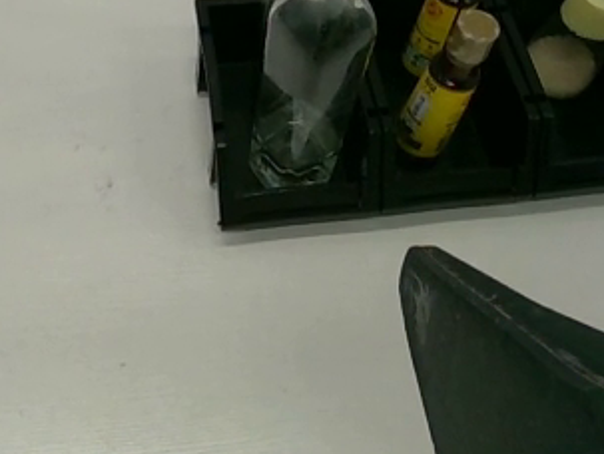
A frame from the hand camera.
How far away does pixel (479, 208) sit from the point where this was shot? 64 cm.
Find the depth of pixel (188, 122). 64 cm.
What depth does the camera see pixel (274, 289) at? 58 cm.
Which is nearer to the camera, would you say: pixel (130, 429) or pixel (403, 156)? Pixel (130, 429).
distance camera pixel (377, 52) 69 cm.
what depth is pixel (46, 243) at 57 cm.
how far is pixel (274, 289) from pixel (188, 122) in real life 16 cm.
